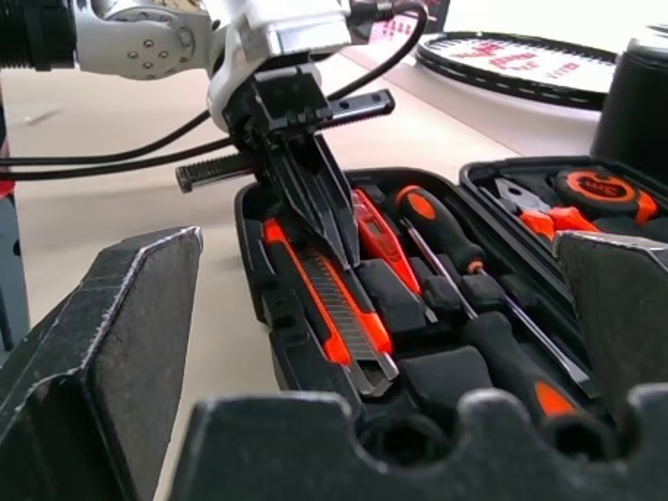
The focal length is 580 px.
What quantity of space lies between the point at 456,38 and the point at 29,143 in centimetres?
51.2

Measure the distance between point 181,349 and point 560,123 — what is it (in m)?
0.519

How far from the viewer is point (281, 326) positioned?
240 mm

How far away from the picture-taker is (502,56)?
63.1 cm

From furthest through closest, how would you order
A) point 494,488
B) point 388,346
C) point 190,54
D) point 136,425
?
point 190,54 > point 388,346 > point 136,425 > point 494,488

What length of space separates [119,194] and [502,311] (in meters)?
0.243

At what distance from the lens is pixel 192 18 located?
0.295 meters

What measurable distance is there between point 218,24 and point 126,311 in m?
0.261

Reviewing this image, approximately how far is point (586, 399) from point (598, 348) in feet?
0.497

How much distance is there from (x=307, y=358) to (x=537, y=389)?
3.51 inches

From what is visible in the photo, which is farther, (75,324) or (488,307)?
(488,307)

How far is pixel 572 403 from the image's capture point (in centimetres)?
21.5

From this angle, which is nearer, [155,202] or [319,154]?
[319,154]

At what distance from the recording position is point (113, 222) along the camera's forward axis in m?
0.336

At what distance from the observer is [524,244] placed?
301 mm

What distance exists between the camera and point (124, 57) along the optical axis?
0.307 meters

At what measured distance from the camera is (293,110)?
26.2 cm

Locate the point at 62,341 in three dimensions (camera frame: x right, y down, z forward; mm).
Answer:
(-29, 10, 62)

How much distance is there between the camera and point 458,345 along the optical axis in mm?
254

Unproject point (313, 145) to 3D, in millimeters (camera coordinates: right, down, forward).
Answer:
(-10, -53, 286)

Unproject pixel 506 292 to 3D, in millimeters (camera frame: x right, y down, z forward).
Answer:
(83, 20, 276)

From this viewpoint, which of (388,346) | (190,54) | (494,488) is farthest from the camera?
(190,54)
